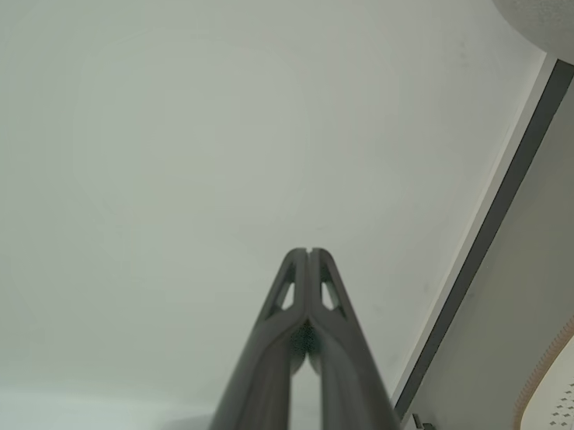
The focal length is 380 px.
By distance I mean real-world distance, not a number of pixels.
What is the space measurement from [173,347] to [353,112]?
69.4 centimetres

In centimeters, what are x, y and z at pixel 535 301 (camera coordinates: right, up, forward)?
(44.0, -15.4, 63.6)

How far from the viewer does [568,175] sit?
601 millimetres

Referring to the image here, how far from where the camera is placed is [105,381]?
3.236ft

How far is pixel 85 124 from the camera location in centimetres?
66.4

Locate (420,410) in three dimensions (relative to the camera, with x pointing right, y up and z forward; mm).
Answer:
(359, -534, 977)

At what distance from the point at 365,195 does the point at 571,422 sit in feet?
1.555

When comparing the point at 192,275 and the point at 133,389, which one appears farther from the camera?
the point at 133,389

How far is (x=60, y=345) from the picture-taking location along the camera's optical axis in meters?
0.918

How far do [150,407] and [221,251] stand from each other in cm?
58.3

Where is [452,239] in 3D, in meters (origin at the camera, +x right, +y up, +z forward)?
(0.345, -0.051, 0.777)

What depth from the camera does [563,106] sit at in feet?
2.068

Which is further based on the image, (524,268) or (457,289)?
(457,289)

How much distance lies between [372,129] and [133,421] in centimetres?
103.4

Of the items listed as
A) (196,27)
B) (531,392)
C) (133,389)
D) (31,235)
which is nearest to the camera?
(531,392)

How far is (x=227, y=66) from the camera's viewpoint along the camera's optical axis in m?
0.620

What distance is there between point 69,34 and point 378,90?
485mm

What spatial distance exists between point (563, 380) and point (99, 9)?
81.2 cm

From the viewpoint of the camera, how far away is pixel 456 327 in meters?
0.871

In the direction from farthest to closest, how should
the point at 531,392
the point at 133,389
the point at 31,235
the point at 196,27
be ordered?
the point at 133,389
the point at 31,235
the point at 196,27
the point at 531,392

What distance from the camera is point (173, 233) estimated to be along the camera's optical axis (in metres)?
0.771

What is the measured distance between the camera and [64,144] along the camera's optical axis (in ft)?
2.229

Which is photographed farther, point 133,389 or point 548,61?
point 133,389
